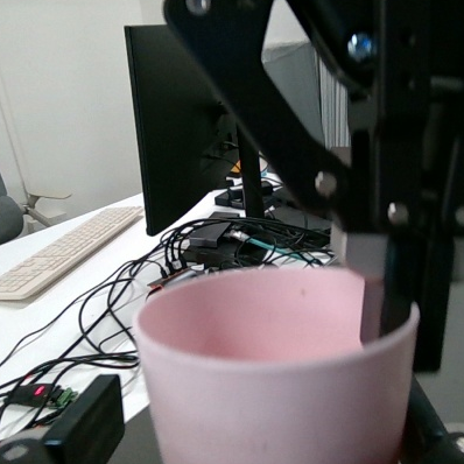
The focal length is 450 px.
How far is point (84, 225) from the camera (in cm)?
112.7
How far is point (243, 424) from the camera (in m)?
0.099
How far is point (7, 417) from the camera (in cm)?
59.1
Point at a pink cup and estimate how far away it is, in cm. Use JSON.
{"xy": [274, 410], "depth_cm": 9.8}
